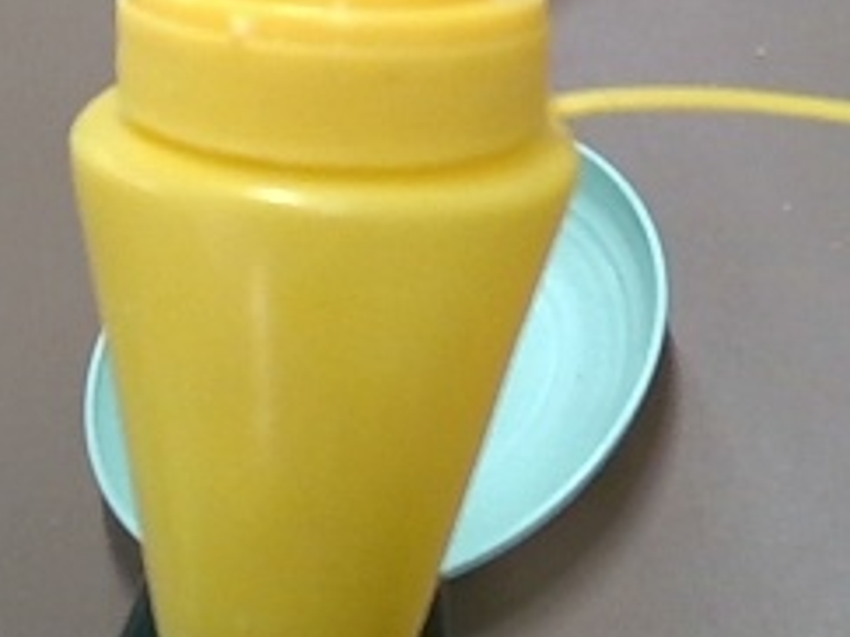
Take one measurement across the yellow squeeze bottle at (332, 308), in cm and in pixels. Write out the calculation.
Actual size: about 3.4 cm
Edges: (90, 239), (507, 358)
Size in pixels = sqrt((507 - 90)^2 + (358 - 239)^2) = 434 px
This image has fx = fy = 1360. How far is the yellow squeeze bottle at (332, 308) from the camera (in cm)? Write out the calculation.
Distance = focal length * actual size / size in pixels = 1360 * 3.4 / 434 = 10.7 cm
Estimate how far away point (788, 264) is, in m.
0.443
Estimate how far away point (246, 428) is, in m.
0.103
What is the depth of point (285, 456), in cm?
10.3
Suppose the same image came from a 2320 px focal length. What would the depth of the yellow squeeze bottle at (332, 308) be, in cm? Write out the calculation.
Distance = focal length * actual size / size in pixels = 2320 * 3.4 / 434 = 18.2 cm
